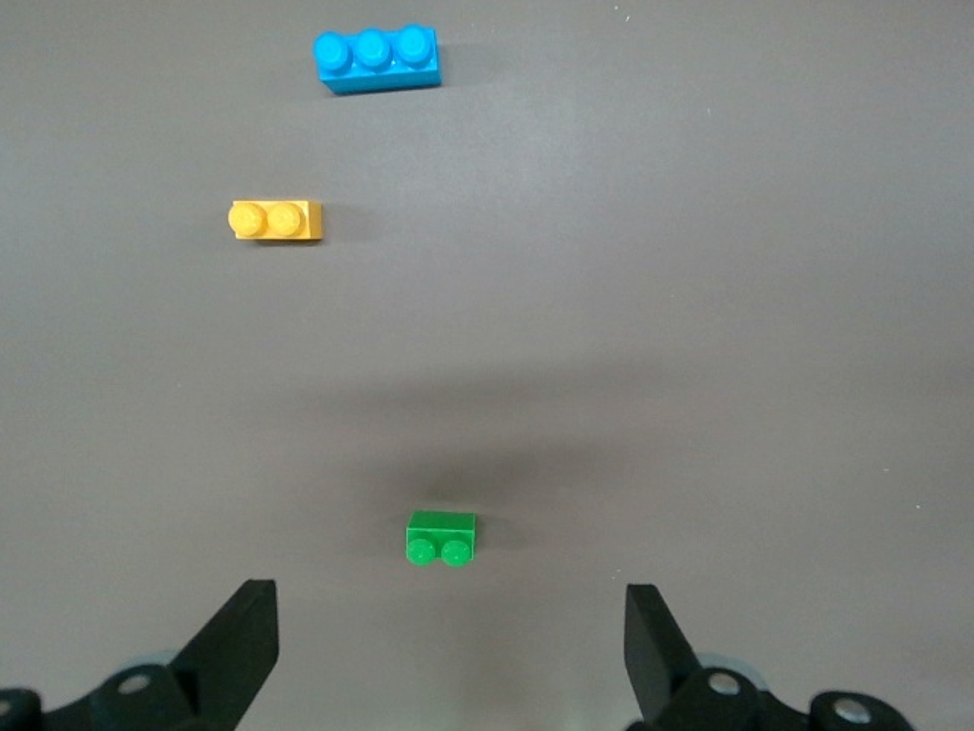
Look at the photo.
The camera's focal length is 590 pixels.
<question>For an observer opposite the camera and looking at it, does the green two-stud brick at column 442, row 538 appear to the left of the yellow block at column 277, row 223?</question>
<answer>Yes.</answer>
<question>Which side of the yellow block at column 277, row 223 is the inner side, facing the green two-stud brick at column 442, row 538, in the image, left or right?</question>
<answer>Right.</answer>
